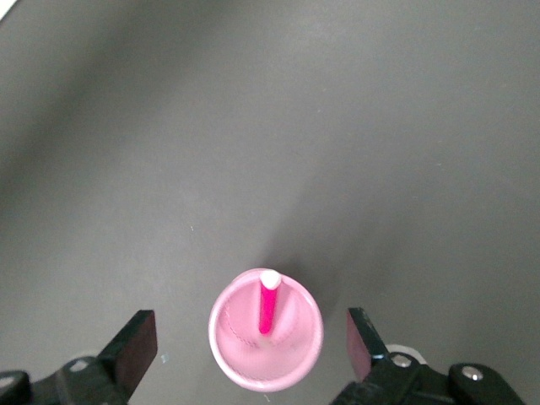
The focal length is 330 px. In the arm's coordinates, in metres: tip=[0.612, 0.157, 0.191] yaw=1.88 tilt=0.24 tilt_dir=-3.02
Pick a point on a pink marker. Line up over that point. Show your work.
Pink marker: pixel (271, 278)
Going straight down, the gripper lands at: (255, 292)
Gap right in the image ≈ 0.013 m
Gap up in the image ≈ 0.020 m
Image right, in the arm's axes = (cos(yaw), sin(yaw)) = (cos(1.88), sin(1.88)) = (-0.304, 0.953)
Image up, in the arm's axes = (-sin(yaw), cos(yaw)) = (-0.953, -0.304)
Move = gap right × image right + gap up × image up = 0.013 × (-0.304, 0.953) + 0.020 × (-0.953, -0.304) = (-0.023, 0.006) m
Goal = tip + move = (0.612, 0.157) + (-0.023, 0.006) = (0.589, 0.163) m
Length of the move = √((-0.023)² + 0.006²) = 0.024 m
Lined up before moving (within 0.02 m)? 0.024 ≥ 0.02, so no
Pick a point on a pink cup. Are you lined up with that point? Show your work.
Pink cup: pixel (263, 363)
Going straight down, the gripper lands at: (255, 292)
Gap right in the image ≈ 0.007 m
Gap up in the image ≈ -0.057 m
Image right, in the arm's axes = (cos(yaw), sin(yaw)) = (cos(1.88), sin(1.88)) = (-0.304, 0.953)
Image up, in the arm's axes = (-sin(yaw), cos(yaw)) = (-0.953, -0.304)
Move = gap right × image right + gap up × image up = 0.007 × (-0.304, 0.953) + (-0.057) × (-0.953, -0.304) = (0.052, 0.024) m
Goal = tip + move = (0.612, 0.157) + (0.052, 0.024) = (0.664, 0.181) m
Length of the move = √(0.052² + 0.024²) = 0.057 m
Lined up (within 0.02 m)? 0.057 ≥ 0.02, so no
